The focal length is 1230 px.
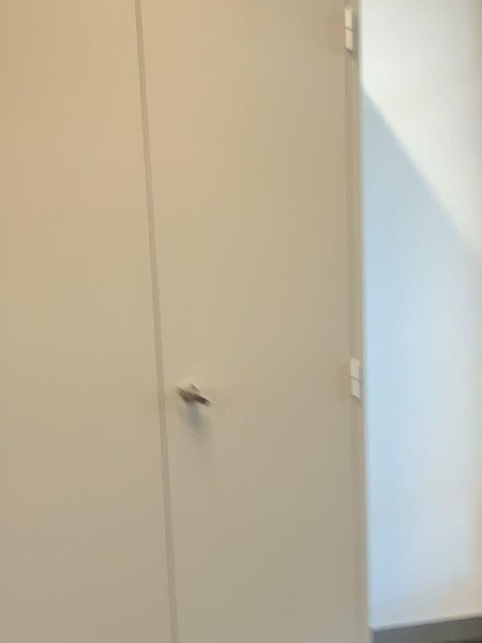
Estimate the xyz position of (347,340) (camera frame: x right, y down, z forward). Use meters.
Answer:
(0.25, 0.05, 2.90)

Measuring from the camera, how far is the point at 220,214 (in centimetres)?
279

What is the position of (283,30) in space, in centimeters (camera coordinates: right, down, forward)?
(10, -64, 277)

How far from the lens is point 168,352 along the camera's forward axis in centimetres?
281

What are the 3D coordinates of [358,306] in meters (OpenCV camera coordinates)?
(0.33, -0.04, 3.40)

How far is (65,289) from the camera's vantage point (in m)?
2.74

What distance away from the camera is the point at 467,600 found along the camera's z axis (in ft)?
12.1

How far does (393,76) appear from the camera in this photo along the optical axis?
3390mm

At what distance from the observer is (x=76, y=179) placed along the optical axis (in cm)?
271

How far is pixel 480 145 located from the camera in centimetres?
346

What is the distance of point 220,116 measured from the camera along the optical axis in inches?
109

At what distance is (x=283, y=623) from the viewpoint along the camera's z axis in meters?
2.97
